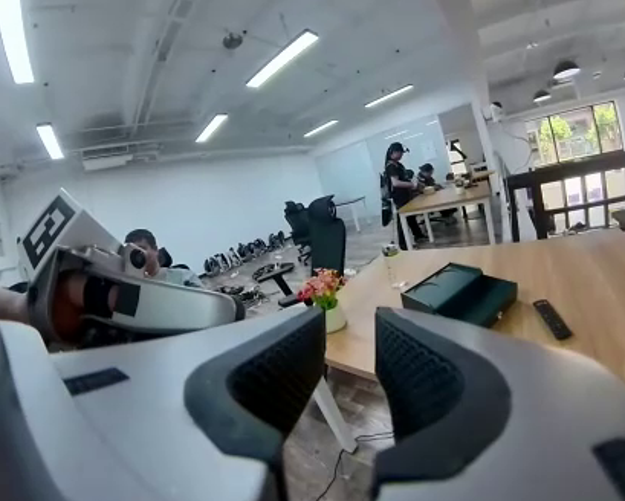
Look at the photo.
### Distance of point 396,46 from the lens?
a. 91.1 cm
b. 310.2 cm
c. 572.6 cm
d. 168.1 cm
b. 310.2 cm

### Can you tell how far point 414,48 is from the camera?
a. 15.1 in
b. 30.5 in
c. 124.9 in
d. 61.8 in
c. 124.9 in

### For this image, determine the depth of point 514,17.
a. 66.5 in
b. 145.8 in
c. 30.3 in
a. 66.5 in

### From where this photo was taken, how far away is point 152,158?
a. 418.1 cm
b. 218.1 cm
a. 418.1 cm

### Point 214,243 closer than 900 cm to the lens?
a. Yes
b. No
a. Yes

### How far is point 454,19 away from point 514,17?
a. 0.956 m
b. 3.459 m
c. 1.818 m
b. 3.459 m

